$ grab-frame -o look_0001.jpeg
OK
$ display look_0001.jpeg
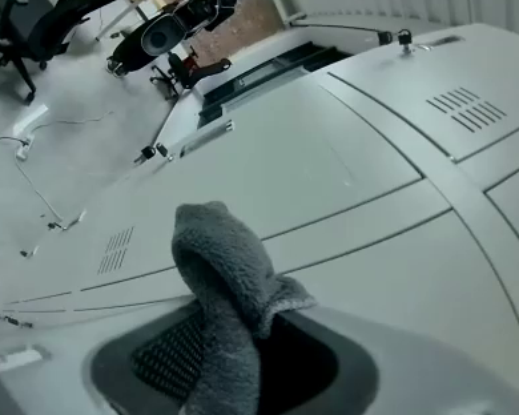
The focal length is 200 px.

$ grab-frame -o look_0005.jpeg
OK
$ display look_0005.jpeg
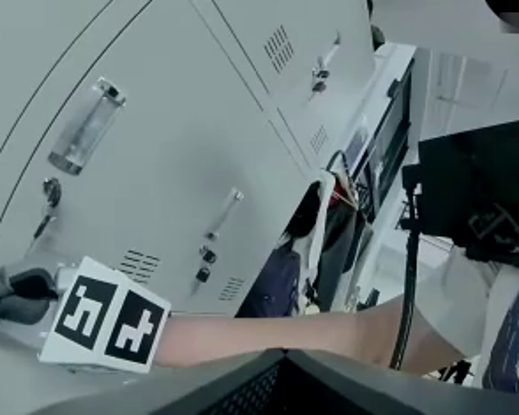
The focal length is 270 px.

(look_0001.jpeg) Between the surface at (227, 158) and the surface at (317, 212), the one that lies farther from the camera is the surface at (227, 158).
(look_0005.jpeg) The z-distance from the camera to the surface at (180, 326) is 0.283 meters.
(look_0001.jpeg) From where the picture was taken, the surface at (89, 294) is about 0.206 meters away.
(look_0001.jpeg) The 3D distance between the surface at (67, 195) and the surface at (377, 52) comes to 1.617 meters.
